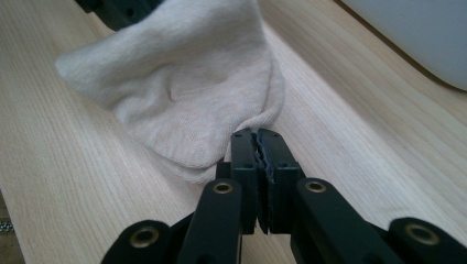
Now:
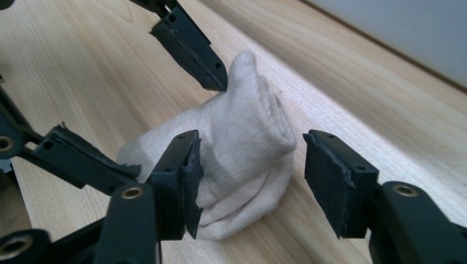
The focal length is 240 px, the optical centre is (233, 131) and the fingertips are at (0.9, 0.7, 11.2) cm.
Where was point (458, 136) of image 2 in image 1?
[407, 107]
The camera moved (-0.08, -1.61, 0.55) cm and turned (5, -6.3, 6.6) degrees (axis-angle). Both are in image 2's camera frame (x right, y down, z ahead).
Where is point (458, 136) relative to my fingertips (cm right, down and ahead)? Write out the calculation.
Same point in image 1: (407, 107)
Lens distortion: small
With the camera's turn undone = (407, 107) rotated by (-5, 6.3, -6.6) degrees = (446, 104)
Parallax in y = 104 - 136 = -32 px
Pixels from centre = 104 - 131 = -27 px
Depth = (focal length * move down - pixels from centre * move ahead) / parallax = (240 * (-1.61) - (-27) * 0.55) / (-32) = (-386.4 - (-14.85)) / (-32) = -371.55 / (-32) = 11.6 cm
Right of the camera = (x - centre x) * depth / focal length = (458 - 233) * 11.6 / 240 = 10.9 cm
Down from the camera = (y - centre y) * depth / focal length = (136 - 131) * 11.6 / 240 = 0.2 cm
From the fingertips = (right, down, depth) - fingertips = (10.9, 0.2, 11.6) - (0.9, 0.7, 11.2) = (10.0, -0.5, 0.4) cm
Between the fingers? no
